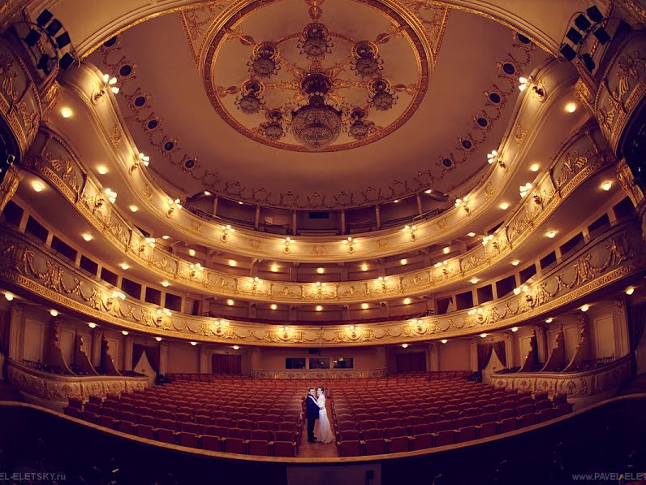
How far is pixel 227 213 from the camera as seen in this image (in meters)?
22.1

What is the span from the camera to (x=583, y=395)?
9.29 m

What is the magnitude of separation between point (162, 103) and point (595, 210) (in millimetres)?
14668

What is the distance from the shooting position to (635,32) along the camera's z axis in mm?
5439

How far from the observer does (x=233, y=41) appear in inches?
520

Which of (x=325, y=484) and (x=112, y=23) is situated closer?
(x=325, y=484)

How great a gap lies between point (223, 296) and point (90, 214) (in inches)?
349

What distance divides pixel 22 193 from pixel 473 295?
1691cm

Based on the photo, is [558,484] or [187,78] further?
[187,78]

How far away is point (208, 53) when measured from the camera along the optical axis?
1323cm

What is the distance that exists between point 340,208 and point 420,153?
604 cm

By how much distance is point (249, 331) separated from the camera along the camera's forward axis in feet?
63.3

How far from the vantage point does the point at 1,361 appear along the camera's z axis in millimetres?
9634

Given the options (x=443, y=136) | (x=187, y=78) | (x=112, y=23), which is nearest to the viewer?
(x=112, y=23)

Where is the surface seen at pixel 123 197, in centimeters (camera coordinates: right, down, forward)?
(-714, -160, 1428)

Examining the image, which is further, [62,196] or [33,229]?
[33,229]

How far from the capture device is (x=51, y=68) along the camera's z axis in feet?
20.1

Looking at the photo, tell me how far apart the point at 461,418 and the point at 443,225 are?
1261 centimetres

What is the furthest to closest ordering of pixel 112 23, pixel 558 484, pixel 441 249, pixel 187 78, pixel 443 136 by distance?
pixel 441 249 > pixel 443 136 > pixel 187 78 > pixel 112 23 > pixel 558 484

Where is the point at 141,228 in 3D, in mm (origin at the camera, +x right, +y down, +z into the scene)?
(-7740, -591, 17014)

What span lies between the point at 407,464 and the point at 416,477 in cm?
24

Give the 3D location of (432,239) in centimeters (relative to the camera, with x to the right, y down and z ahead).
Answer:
(519, -16, 1912)

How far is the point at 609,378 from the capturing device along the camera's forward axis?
935cm
